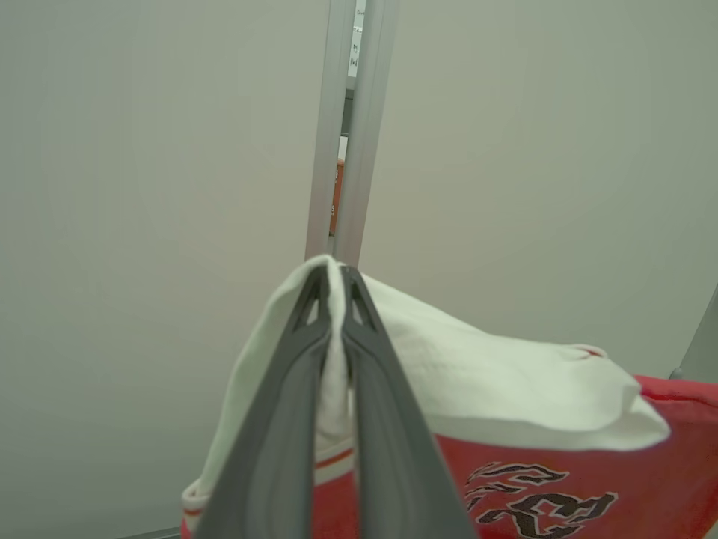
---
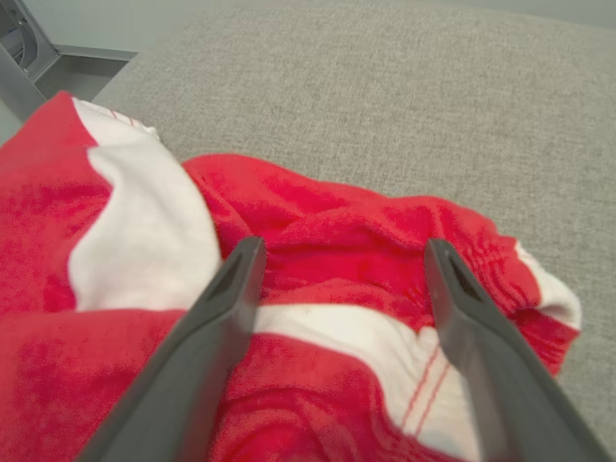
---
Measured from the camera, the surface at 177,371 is 2.7 in away.
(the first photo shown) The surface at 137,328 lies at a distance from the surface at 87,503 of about 11.3 in.
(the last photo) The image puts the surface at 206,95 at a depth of 7.0 in.
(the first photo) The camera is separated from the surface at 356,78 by 17.0 in.
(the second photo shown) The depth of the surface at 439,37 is 7.0 in.
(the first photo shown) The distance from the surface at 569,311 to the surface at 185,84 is 27.1 in.
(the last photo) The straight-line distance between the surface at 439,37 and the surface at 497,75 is 1.4 in.
